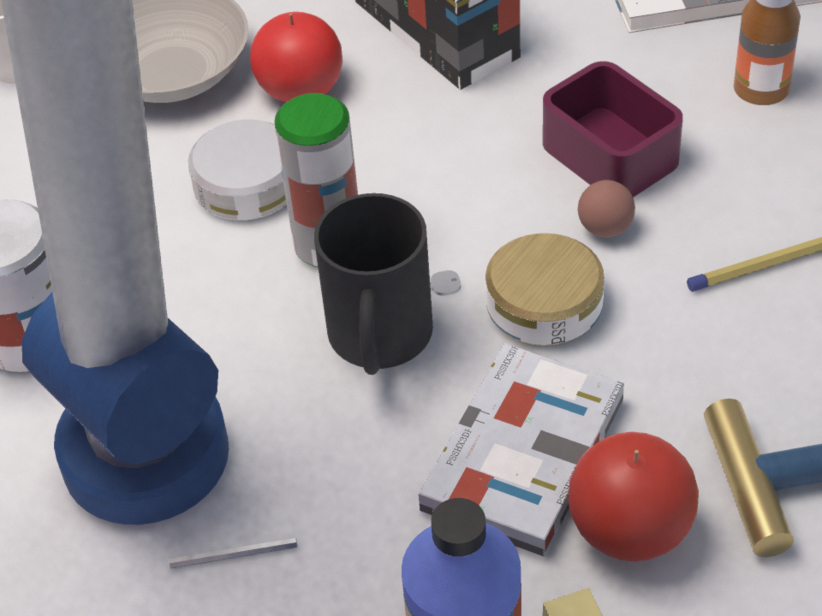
From the lens, the mug near (378, 298) is about 115 centimeters away.
distance from the mug near (378, 298) to the can near (238, 170) is roughly 21 centimeters
Of the spot at pixel (115, 188) and the spot at pixel (26, 191), the more remote from the camera is the spot at pixel (26, 191).
Between the spot at pixel (390, 586) and the key near (445, 282), the distance is 26 centimeters.
